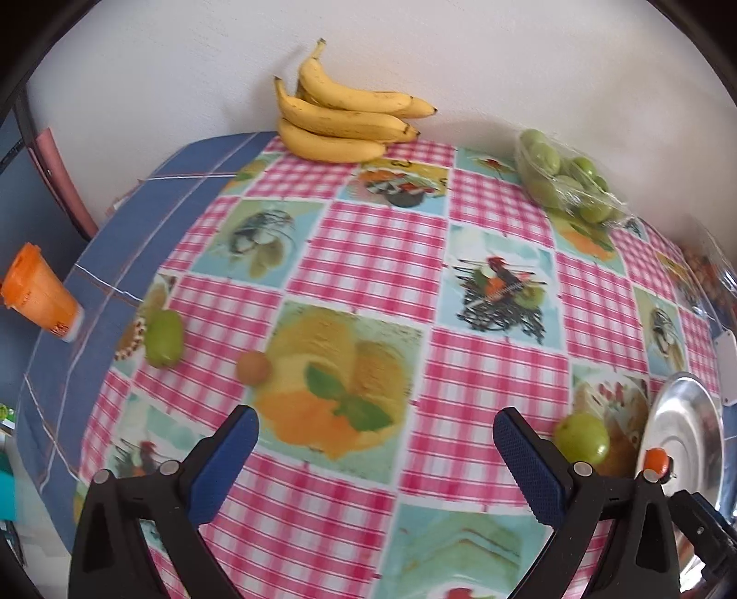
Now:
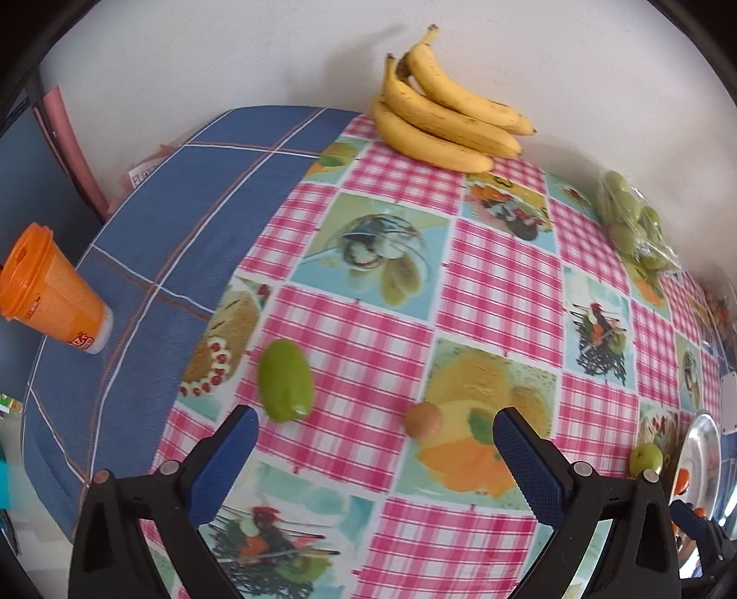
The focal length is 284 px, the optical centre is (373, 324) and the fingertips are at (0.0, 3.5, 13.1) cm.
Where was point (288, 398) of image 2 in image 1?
[158, 350]
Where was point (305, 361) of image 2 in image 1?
[186, 327]
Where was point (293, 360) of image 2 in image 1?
[166, 322]
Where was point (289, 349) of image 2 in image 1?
[166, 315]
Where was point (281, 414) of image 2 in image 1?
[156, 362]
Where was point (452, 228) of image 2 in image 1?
[325, 210]
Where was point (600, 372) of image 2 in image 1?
[497, 328]
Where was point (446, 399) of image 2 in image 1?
[284, 353]
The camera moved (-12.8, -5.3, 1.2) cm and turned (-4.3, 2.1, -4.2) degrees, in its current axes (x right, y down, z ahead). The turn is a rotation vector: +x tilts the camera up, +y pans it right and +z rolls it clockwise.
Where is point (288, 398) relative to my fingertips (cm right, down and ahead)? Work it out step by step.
Match in image 1: (158, 350)
Lens distortion: too large to triangulate
Depth ≈ 16.1 cm
Right of the camera ≈ -5.1 cm
Down from the camera ≈ 4.5 cm
Offset = (right, down, depth) - fingertips = (-5.1, 4.5, 16.1) - (0.0, 3.5, 13.1) = (-5.1, 1.0, 3.0) cm
If I closed now, would that point be between the fingertips? no
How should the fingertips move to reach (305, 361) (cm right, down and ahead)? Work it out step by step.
Match in image 1: (186, 327)
Lens distortion: too large to triangulate
Depth ≈ 17.8 cm
Right of the camera ≈ -4.4 cm
Down from the camera ≈ 2.4 cm
Offset = (right, down, depth) - fingertips = (-4.4, 2.4, 17.8) - (0.0, 3.5, 13.1) = (-4.4, -1.1, 4.7) cm
If I closed now, would that point be between the fingertips? no
